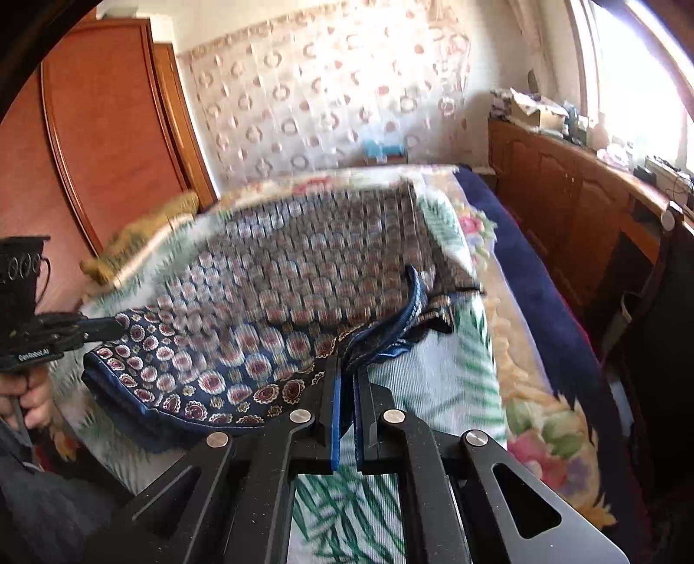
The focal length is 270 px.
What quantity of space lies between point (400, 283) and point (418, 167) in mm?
1338

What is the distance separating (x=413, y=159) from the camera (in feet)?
6.093

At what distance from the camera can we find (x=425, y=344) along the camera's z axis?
17.8 centimetres

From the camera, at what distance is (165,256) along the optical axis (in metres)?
0.354

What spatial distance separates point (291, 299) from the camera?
0.222m

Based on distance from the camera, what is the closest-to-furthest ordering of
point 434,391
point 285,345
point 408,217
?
point 434,391 < point 285,345 < point 408,217

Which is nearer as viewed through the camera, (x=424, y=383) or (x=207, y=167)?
(x=424, y=383)

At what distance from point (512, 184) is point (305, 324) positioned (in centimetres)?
191.0

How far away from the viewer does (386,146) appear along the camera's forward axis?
177.2cm

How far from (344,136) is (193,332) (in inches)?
80.16

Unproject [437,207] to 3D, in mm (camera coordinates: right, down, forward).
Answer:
(113, -113, 313)

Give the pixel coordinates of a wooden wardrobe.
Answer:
(100, 130)

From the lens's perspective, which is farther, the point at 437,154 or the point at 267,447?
the point at 437,154

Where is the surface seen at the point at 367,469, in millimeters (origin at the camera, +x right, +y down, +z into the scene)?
(6, 48, 64)

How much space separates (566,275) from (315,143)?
1.933 meters

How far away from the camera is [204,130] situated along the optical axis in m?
1.772

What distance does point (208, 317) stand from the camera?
229mm

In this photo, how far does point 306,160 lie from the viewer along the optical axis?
195.3 cm
